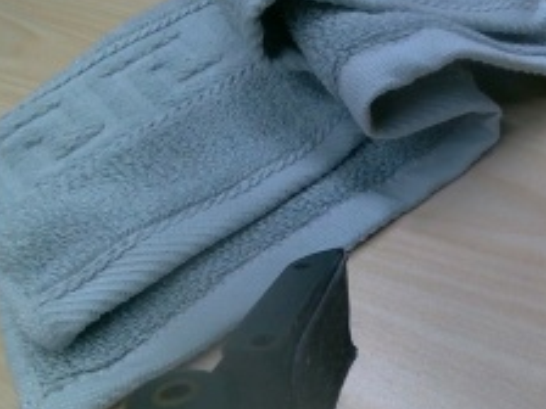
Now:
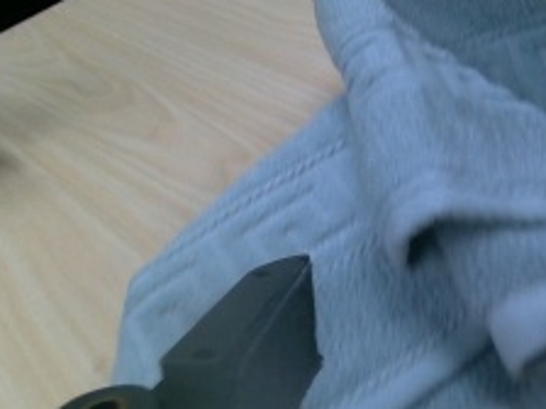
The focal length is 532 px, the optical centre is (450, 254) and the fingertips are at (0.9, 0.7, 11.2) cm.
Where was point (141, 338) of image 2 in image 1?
[5, 171]
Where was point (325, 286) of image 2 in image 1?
[196, 110]
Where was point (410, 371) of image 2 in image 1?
[283, 172]
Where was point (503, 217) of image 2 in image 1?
[346, 0]
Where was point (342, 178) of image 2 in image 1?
[209, 27]
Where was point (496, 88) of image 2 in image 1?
out of view
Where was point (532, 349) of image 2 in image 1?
[375, 90]
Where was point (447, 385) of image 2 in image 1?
[317, 182]
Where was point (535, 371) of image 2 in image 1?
[387, 133]
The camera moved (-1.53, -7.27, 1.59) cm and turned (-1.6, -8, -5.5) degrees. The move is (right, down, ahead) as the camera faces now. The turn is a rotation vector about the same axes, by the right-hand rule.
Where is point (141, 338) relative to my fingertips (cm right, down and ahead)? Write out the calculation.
Same point in image 1: (5, 171)
Lens distortion: small
Without the rotation = (5, 171) rotated by (1.6, 8, 5.5) degrees = (126, 129)
Parallax in y = 129 - 338 = -209 px
Pixels from centre = 129 - 254 = -125 px
Depth = (focal length * move down - pixels from centre * move ahead) / parallax = (532 * (-7.27) - (-125) * 1.59) / (-209) = (-3867.64 - (-198.75)) / (-209) = -3668.89 / (-209) = 17.6 cm
Right of the camera = (x - centre x) * depth / focal length = (141 - 450) * 17.6 / 532 = -10.2 cm
Down from the camera = (y - centre y) * depth / focal length = (338 - 254) * 17.6 / 532 = 2.8 cm
Offset = (right, down, depth) - fingertips = (-10.2, 2.8, 17.6) - (0.9, 0.7, 11.2) = (-11.1, 2.1, 6.4) cm
If I closed now, would that point be between the fingertips? no
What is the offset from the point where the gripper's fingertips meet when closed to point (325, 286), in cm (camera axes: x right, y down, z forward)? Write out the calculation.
Same point in image 1: (196, 110)
Lens distortion: small
Without the rotation = (196, 110) rotated by (1.6, 8, 5.5) degrees = (295, 83)
Parallax in y = 83 - 286 = -203 px
Pixels from centre = 83 - 254 = -171 px
Depth = (focal length * move down - pixels from centre * move ahead) / parallax = (532 * (-7.27) - (-171) * 1.59) / (-203) = (-3867.64 - (-271.89)) / (-203) = -3595.75 / (-203) = 17.7 cm
Right of the camera = (x - centre x) * depth / focal length = (325 - 450) * 17.7 / 532 = -4.2 cm
Down from the camera = (y - centre y) * depth / focal length = (286 - 254) * 17.7 / 532 = 1.1 cm
Offset = (right, down, depth) - fingertips = (-4.2, 1.1, 17.7) - (0.9, 0.7, 11.2) = (-5.1, 0.4, 6.5) cm
If I closed now, would that point be between the fingertips? no
